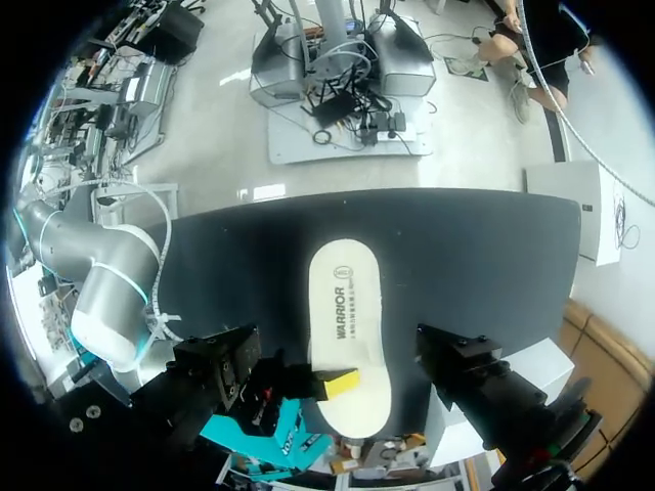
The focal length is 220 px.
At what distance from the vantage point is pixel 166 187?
1044mm

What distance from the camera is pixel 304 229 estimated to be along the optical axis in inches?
13.78

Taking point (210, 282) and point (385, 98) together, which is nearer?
point (210, 282)

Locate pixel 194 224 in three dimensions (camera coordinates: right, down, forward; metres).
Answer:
(-0.290, -0.057, 0.376)

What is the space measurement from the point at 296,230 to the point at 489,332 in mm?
449

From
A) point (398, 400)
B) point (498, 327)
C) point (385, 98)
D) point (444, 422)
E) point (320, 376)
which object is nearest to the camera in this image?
point (320, 376)

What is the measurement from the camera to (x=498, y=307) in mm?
340

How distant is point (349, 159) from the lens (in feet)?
3.199

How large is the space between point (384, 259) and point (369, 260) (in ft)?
0.522

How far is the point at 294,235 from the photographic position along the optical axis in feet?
1.163

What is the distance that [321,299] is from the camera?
19.5cm

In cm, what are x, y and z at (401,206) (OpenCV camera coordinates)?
(10.3, -7.2, 32.2)

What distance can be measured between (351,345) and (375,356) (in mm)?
27

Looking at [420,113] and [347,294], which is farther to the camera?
[420,113]

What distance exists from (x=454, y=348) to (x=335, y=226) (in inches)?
11.43

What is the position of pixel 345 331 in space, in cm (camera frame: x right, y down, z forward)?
(0.9, 7.6, 19.6)

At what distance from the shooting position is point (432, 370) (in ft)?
0.261

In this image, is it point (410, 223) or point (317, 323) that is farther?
point (410, 223)

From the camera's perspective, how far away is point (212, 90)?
3.081 ft

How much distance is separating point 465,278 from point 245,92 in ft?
4.543

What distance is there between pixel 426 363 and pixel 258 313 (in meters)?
0.379

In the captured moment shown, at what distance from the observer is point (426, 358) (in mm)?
88

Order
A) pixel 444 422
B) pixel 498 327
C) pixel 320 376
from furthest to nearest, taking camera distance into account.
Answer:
pixel 498 327 > pixel 444 422 > pixel 320 376
